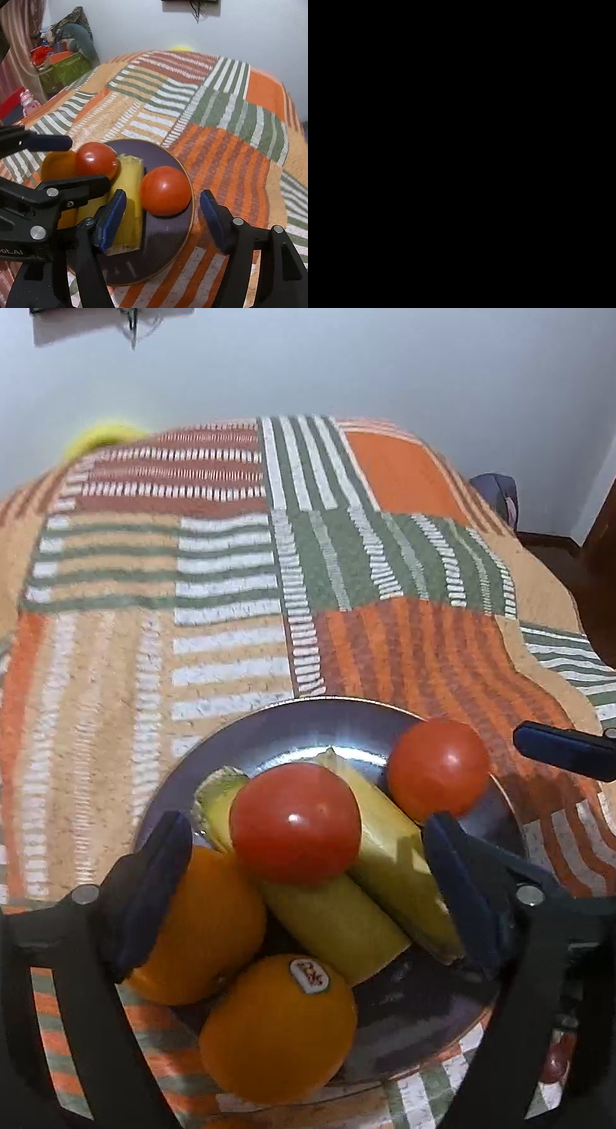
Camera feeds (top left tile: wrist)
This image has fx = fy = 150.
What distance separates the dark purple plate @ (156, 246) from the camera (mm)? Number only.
122
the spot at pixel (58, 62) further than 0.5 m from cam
yep
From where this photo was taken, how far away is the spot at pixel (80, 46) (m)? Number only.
0.996
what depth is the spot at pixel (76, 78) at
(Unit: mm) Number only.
1176
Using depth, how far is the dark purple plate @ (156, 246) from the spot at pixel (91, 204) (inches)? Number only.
3.1
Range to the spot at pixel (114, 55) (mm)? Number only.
1140
